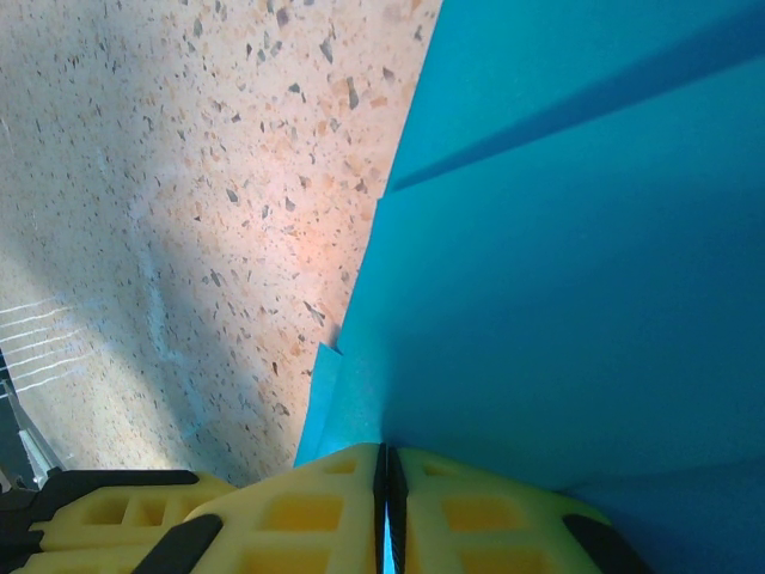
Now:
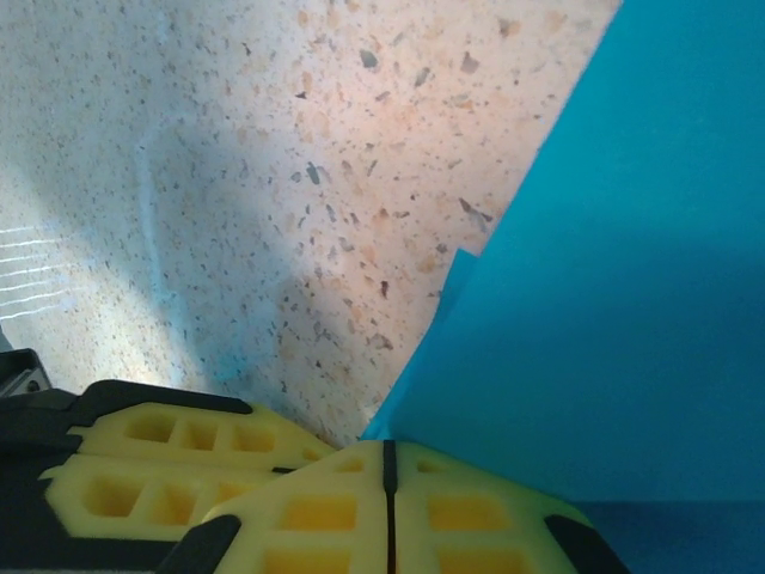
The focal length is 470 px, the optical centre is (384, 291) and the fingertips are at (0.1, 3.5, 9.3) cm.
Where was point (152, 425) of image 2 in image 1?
[107, 508]
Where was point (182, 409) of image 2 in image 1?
[133, 489]
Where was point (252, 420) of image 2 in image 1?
[198, 489]
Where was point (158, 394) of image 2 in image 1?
[111, 477]
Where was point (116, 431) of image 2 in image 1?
[74, 520]
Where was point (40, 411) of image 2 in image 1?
[3, 514]
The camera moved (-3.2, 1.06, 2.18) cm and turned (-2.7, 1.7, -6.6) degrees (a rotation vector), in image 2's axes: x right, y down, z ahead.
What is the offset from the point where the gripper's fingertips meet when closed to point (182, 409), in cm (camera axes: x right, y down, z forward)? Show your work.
Match in image 1: (133, 489)
Lens distortion: small
Without the rotation = (133, 489) rotated by (2.7, -1.7, 6.6) degrees = (99, 436)
Disparity in x = 99 - 182 = -83 px
Pixels from centre = 99 - 384 = -285 px
Depth = (focal length × move right - pixels from centre × move ahead) / disparity = (470 × (-3.2) - (-285) × 2.18) / (-83) = (-1504 - (-621.3)) / (-83) = -882.7 / (-83) = 10.6 cm
Right of the camera = (x - centre x) × depth / focal length = (182 - 384) × 10.6 / 470 = -4.6 cm
Down from the camera = (y - centre y) × depth / focal length = (409 - 291) × 10.6 / 470 = 2.7 cm
Offset = (right, down, depth) - fingertips = (-4.6, 2.7, 10.6) - (0.1, 3.5, 9.3) = (-4.7, -0.8, 1.3) cm
Between the fingers? maybe
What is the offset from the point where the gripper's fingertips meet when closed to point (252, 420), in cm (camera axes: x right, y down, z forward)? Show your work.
Match in image 1: (198, 489)
Lens distortion: small
Without the rotation = (198, 489) rotated by (2.7, -1.7, 6.6) degrees = (165, 443)
Disparity in x = 165 - 252 = -87 px
Pixels from centre = 165 - 384 = -219 px
Depth = (focal length × move right - pixels from centre × move ahead) / disparity = (470 × (-3.2) - (-219) × 2.18) / (-87) = (-1504 - (-477.42)) / (-87) = -1026.58 / (-87) = 11.8 cm
Right of the camera = (x - centre x) × depth / focal length = (252 - 384) × 11.8 / 470 = -3.3 cm
Down from the camera = (y - centre y) × depth / focal length = (420 - 291) × 11.8 / 470 = 3.2 cm
Offset = (right, down, depth) - fingertips = (-3.3, 3.2, 11.8) - (0.1, 3.5, 9.3) = (-3.4, -0.3, 2.5) cm
Between the fingers? no
